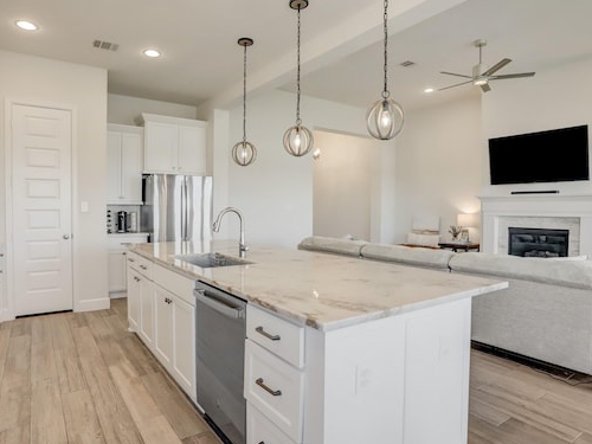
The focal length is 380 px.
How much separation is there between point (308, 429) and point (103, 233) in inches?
155

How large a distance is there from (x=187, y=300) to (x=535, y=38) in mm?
4722

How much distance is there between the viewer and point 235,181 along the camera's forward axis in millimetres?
5918

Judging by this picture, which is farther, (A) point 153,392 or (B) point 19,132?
(B) point 19,132

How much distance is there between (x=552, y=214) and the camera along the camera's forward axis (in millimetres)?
5472

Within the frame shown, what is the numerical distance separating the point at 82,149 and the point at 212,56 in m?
1.87

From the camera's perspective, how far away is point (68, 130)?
420cm

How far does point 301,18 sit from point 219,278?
259 centimetres

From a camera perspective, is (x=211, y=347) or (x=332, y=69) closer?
(x=211, y=347)

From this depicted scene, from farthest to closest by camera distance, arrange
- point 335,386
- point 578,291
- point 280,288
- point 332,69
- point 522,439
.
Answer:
point 332,69
point 578,291
point 522,439
point 280,288
point 335,386

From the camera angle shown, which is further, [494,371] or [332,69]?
[332,69]

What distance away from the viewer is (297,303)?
4.86 feet

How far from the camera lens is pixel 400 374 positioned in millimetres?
1570

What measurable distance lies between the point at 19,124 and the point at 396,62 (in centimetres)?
450

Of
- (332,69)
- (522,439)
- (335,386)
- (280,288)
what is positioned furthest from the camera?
(332,69)

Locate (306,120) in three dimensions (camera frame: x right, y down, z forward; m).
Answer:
(0.16, -1.76, 6.60)

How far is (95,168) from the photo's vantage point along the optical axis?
172 inches

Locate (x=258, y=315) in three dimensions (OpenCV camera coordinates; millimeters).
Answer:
(-162, 398, 1612)

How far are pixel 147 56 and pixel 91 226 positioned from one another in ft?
6.81

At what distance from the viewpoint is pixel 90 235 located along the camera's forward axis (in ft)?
14.3

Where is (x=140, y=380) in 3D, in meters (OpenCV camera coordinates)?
(-1.11, 1.13, 2.64)

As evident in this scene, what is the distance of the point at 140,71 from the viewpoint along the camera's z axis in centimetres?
459

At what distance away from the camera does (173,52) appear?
161 inches
